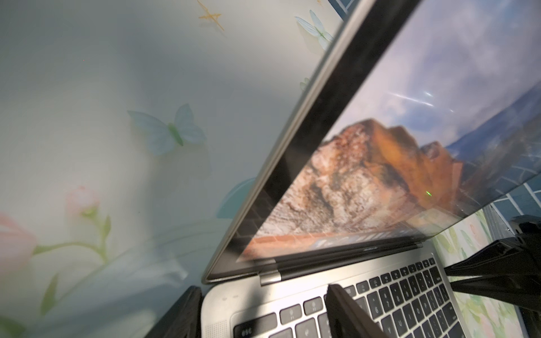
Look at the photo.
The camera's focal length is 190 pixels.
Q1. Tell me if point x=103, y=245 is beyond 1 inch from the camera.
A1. Yes.

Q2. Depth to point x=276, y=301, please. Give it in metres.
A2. 0.110 metres.

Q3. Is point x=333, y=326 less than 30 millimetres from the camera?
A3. No.

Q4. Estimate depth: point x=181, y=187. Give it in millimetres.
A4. 113 millimetres.

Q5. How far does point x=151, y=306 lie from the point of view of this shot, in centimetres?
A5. 8.6 centimetres.

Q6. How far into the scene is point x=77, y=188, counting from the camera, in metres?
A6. 0.089 metres.

